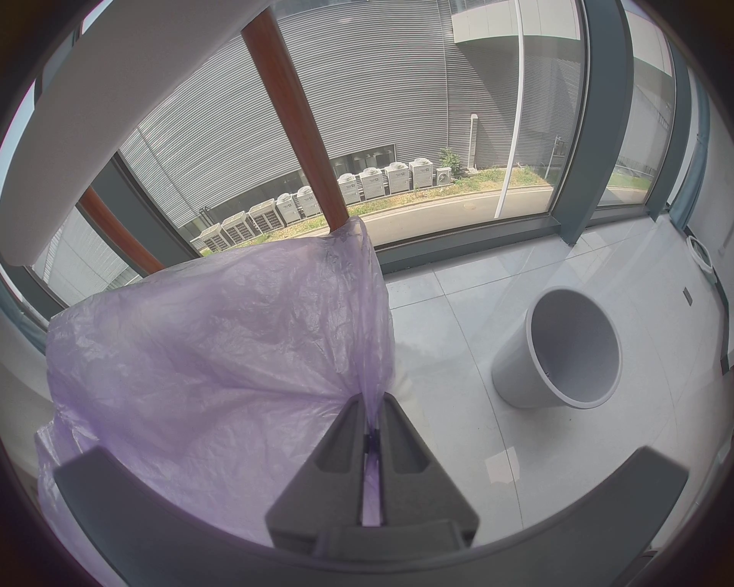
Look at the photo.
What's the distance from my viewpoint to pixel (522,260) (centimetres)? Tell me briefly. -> Around 60.9 cm.
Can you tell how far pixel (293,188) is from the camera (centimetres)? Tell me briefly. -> 48.5 cm from the camera.
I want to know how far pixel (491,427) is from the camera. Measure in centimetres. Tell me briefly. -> The depth is 36.9 cm.
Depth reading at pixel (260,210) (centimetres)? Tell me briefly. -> Roughly 51.3 cm.
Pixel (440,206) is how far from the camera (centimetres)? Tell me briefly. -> 60.9 cm.
